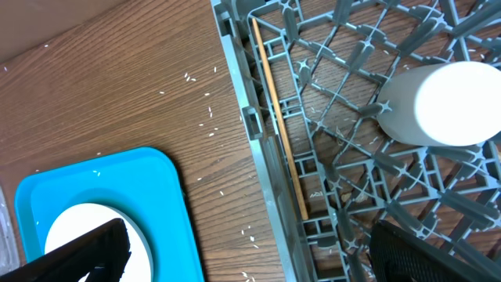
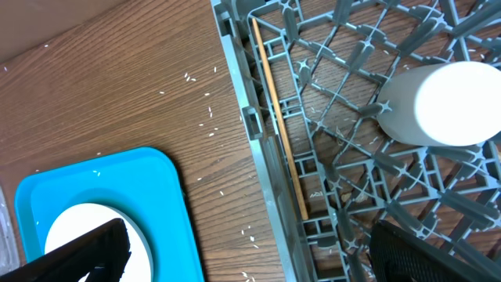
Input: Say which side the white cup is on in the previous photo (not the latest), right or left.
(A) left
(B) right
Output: (B) right
